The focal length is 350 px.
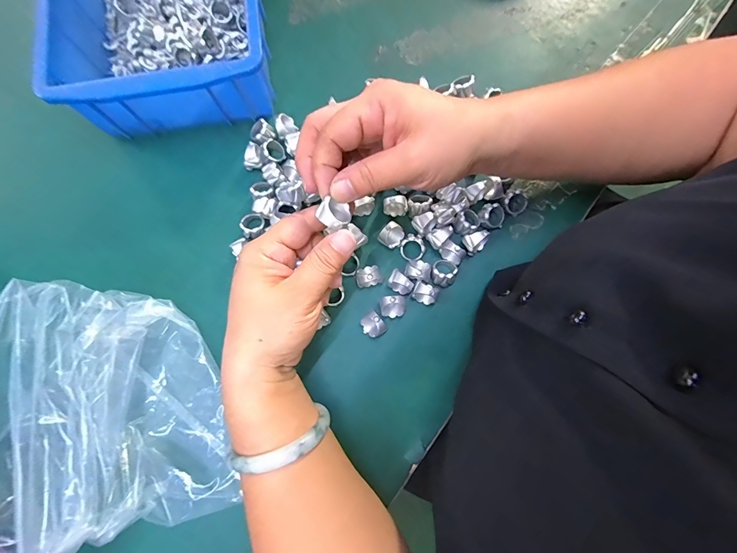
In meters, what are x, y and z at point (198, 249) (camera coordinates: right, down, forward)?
(-0.155, -0.024, 0.315)

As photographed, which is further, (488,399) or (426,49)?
(426,49)

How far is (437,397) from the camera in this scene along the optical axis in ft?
0.932

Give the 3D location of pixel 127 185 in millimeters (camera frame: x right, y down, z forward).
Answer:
(-233, -89, 336)

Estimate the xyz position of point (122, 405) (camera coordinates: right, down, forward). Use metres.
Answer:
(-0.197, 0.103, 0.277)

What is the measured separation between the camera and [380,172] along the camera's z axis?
0.673 ft

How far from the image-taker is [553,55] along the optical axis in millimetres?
350

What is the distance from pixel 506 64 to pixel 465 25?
0.057 meters

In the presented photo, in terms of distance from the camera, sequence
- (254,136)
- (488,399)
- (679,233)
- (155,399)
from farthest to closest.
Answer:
1. (254,136)
2. (155,399)
3. (488,399)
4. (679,233)

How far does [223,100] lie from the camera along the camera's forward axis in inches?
12.05

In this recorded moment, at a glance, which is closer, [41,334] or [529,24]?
[41,334]

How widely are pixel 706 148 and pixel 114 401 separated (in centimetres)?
46.9

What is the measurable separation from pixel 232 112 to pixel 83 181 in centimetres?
16.6

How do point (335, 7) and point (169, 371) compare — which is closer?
point (169, 371)

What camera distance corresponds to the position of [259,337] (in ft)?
0.666

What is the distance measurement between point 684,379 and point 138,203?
0.408 meters

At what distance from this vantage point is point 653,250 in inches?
6.67

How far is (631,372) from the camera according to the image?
0.150 m

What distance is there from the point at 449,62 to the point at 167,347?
0.374 meters

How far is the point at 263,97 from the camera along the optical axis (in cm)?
31.8

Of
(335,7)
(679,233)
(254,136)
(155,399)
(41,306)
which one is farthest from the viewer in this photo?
(335,7)

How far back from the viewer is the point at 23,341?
0.215 meters

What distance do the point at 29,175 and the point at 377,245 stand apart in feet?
1.159
